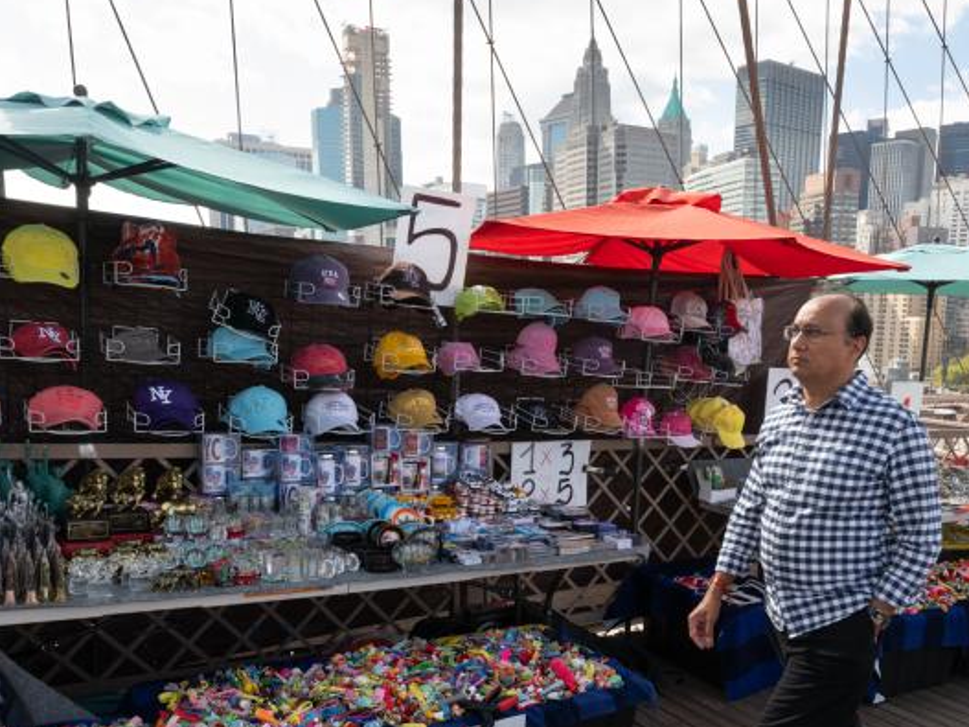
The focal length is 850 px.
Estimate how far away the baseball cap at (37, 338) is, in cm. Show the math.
Edge pixels: (4, 341), (78, 341)
Real span ~ 35.7 cm
Span in pixels = 78 - 4 = 74 px
Depth = focal length * real span / span in pixels = 850 * 35.7 / 74 = 410.1 cm
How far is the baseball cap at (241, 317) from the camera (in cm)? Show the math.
Edge pixels: (212, 304), (279, 320)
Real span ~ 36.8 cm
Span in pixels = sqrt((279 - 212)**2 + (320 - 304)**2) = 69 px
Depth = focal length * real span / span in pixels = 850 * 36.8 / 69 = 453.3 cm
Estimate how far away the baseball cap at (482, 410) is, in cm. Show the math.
Edge pixels: (453, 412), (503, 412)
Real span ~ 31.0 cm
Span in pixels = 503 - 453 = 50 px
Depth = focal length * real span / span in pixels = 850 * 31.0 / 50 = 527.0 cm
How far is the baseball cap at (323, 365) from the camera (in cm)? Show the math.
Edge pixels: (288, 368), (351, 368)
Real span ~ 35.0 cm
Span in pixels = 351 - 288 = 63 px
Depth = focal length * real span / span in pixels = 850 * 35.0 / 63 = 472.2 cm
